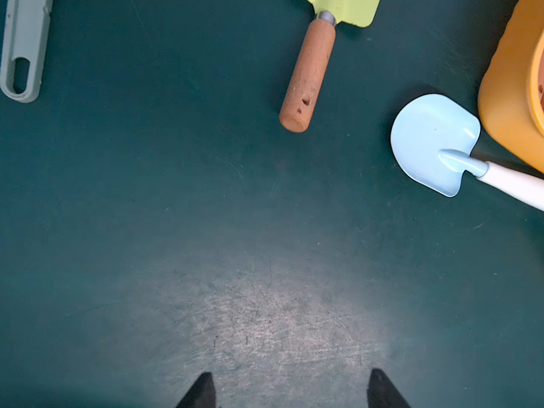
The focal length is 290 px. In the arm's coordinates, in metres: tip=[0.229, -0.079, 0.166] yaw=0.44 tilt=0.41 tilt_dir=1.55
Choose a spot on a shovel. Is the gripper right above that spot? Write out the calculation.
Shovel: pixel (434, 133)
Spot straight below the gripper: (258, 247)
Error right in the picture ≈ 0.157 m
Error up in the picture ≈ 0.093 m
Picture right, in the arm's axes = (cos(yaw), sin(yaw)) = (cos(0.44), sin(0.44)) = (0.905, 0.426)
Picture up, in the arm's axes = (-sin(yaw), cos(yaw)) = (-0.426, 0.905)
Move = error right * picture right + error up * picture up = 0.157 * (0.905, 0.426) + 0.093 * (-0.426, 0.905) = (0.102, 0.151) m
Goal = tip + move = (0.229, -0.079) + (0.102, 0.151) = (0.331, 0.072) m
Length of the move = sqrt(0.102^2 + 0.151^2) = 0.182 m
Lined up (within 0.02 m)? 0.182 >= 0.02, so no
